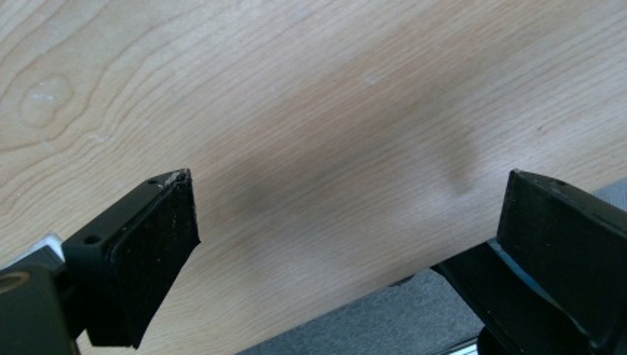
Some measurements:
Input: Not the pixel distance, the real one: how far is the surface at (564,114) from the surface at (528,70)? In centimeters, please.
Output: 1.8 cm.
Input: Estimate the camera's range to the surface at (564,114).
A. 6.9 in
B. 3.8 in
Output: B.
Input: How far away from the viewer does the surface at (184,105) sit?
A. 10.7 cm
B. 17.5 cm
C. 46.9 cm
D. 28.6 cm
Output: A.
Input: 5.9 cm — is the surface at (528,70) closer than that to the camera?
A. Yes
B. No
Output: B.
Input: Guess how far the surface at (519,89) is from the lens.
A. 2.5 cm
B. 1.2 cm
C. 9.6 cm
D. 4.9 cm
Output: C.
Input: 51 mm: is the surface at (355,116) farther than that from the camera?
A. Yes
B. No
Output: A.
